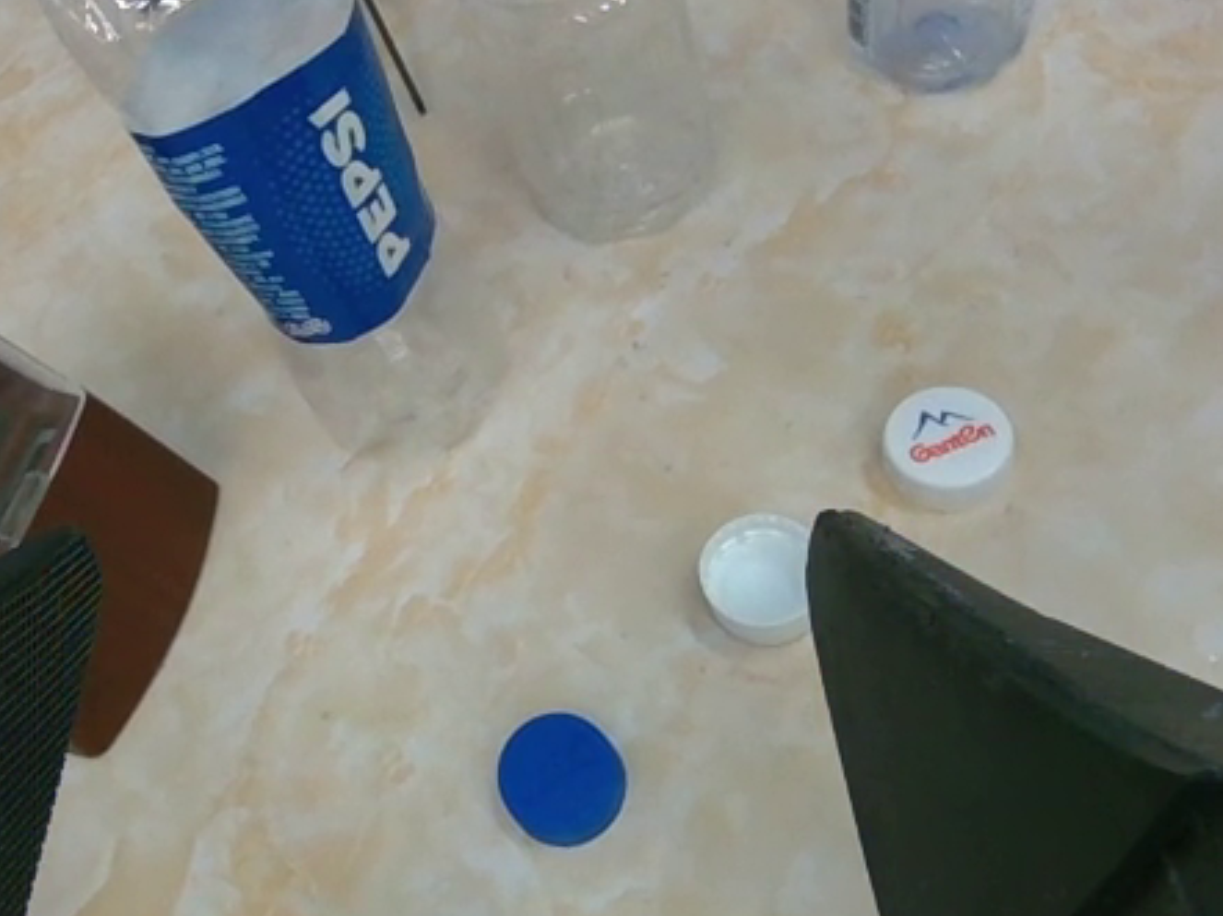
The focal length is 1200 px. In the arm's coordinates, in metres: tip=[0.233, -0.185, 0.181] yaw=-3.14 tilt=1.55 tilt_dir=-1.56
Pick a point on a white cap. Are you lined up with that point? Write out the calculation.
White cap: pixel (944, 430)
Where the gripper would land if lowered straight down: (685, 905)
Gap right in the image: about 0.082 m
Gap up in the image: about 0.105 m
Image right, in the arm's axes = (cos(yaw), sin(yaw)) = (cos(-3.14), sin(-3.14)) = (-1.000, -0.002)
Image up, in the arm's axes = (-sin(yaw), cos(yaw)) = (0.002, -1.000)
Move = gap right * image right + gap up * image up = 0.082 * (-1.000, -0.002) + 0.105 * (0.002, -1.000) = (-0.082, -0.105) m
Target = tip + move = (0.233, -0.185) + (-0.082, -0.105) = (0.151, -0.290) m
Length of the move = sqrt((-0.082)^2 + (-0.105)^2) = 0.133 m
Lined up (within 0.02 m)? 0.133 >= 0.02, so no
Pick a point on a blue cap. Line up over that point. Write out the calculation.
Blue cap: pixel (560, 762)
Where the gripper would land if lowered straight down: (685, 905)
Gap right in the image: about -0.025 m
Gap up in the image: about 0.032 m
Image right, in the arm's axes = (cos(yaw), sin(yaw)) = (cos(-3.14), sin(-3.14)) = (-1.000, -0.002)
Image up, in the arm's axes = (-sin(yaw), cos(yaw)) = (0.002, -1.000)
Move = gap right * image right + gap up * image up = -0.025 * (-1.000, -0.002) + 0.032 * (0.002, -1.000) = (0.025, -0.032) m
Target = tip + move = (0.233, -0.185) + (0.025, -0.032) = (0.258, -0.217) m
Length of the move = sqrt(0.025^2 + (-0.032)^2) = 0.041 m
Lined up already (within 0.02 m)? 0.041 >= 0.02, so no
